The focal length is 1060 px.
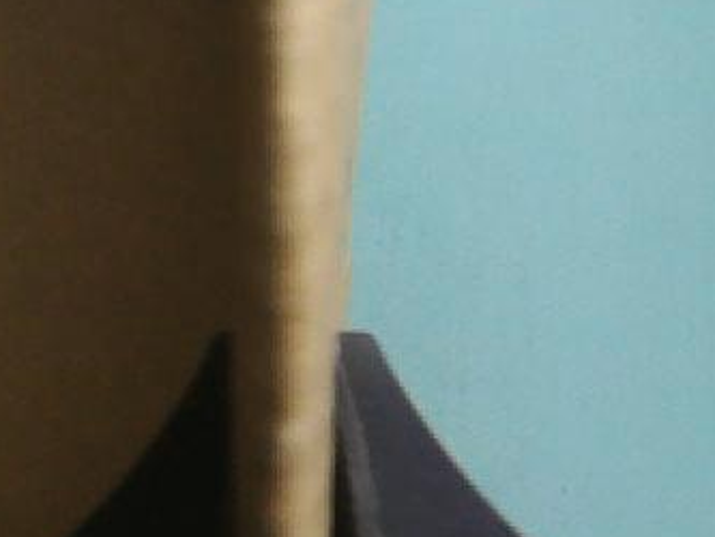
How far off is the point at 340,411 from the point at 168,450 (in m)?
0.017

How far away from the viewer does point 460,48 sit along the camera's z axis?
0.538m

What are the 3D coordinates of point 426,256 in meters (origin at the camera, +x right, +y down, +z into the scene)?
(0.032, -0.006, 0.498)

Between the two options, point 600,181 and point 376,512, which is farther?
point 600,181

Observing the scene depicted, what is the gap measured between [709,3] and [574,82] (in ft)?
0.368

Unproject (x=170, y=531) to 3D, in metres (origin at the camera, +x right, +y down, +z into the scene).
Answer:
(-0.014, 0.019, 0.081)

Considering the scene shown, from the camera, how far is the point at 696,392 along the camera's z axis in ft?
1.726

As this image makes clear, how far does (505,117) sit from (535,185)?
0.124 ft

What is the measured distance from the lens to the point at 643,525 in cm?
49.7

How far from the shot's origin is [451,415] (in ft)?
1.576

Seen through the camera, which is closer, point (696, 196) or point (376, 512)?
point (376, 512)

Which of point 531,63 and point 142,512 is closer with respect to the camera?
point 142,512

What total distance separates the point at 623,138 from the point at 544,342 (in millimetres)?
123

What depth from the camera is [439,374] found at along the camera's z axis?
0.483m

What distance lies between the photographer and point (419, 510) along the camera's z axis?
8.6cm

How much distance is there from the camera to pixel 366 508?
86mm

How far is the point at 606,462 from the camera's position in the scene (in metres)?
0.499

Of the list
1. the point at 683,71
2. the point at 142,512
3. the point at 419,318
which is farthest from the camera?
the point at 683,71

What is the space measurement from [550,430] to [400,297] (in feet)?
0.289

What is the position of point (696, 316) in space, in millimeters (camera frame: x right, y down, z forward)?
(164, 22, 538)

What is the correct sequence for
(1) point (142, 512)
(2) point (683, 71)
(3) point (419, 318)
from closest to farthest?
(1) point (142, 512)
(3) point (419, 318)
(2) point (683, 71)

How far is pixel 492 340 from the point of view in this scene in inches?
19.57
